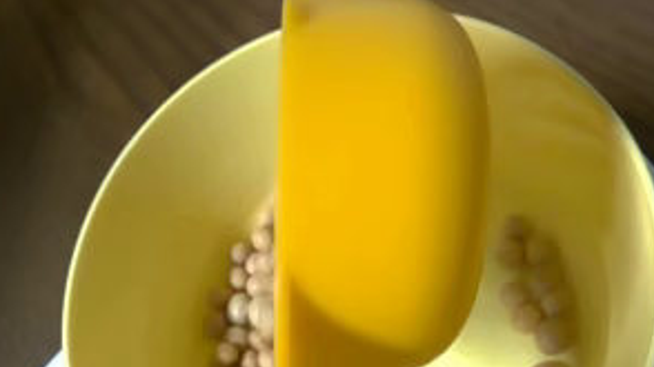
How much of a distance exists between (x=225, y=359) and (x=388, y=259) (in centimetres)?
9.0

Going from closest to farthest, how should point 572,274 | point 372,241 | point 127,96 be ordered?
point 372,241 < point 572,274 < point 127,96

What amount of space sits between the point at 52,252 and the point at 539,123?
0.646ft

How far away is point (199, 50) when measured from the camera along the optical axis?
0.30m

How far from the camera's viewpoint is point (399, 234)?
99 mm

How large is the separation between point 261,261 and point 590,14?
141mm

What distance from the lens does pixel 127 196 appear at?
0.17 metres

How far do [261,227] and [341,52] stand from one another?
9.4 cm

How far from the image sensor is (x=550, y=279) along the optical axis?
0.16 metres

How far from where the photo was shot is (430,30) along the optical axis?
0.360 ft

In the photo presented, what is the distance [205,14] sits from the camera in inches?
12.09

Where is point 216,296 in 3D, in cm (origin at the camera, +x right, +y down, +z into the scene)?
(-2.9, 2.9, 18.4)

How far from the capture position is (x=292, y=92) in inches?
3.94

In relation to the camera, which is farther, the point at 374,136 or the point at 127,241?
the point at 127,241

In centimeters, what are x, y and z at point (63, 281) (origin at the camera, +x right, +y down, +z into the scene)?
(-10.0, 3.7, 26.4)

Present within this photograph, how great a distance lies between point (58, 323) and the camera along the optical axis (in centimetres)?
25.5

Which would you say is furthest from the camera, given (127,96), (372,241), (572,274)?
(127,96)

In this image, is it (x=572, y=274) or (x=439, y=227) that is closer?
(x=439, y=227)

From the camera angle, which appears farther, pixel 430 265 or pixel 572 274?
pixel 572 274

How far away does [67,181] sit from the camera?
0.29 meters

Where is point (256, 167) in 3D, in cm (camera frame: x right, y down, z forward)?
(-1.8, -0.4, 18.8)

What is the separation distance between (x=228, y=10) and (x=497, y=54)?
0.18 metres
